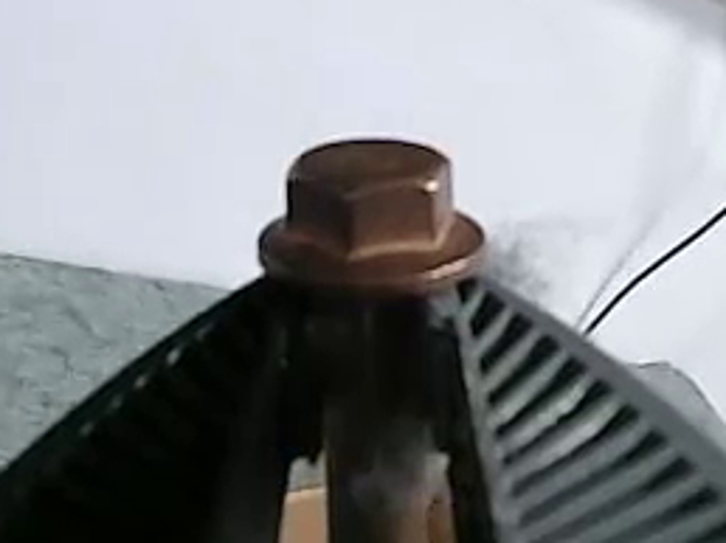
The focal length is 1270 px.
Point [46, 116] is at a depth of four hundred ninety-one millimetres.
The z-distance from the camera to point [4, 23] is four hundred sixty millimetres.
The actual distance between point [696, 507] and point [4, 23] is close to four hundred seven millimetres.
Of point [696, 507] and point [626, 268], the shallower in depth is point [696, 507].
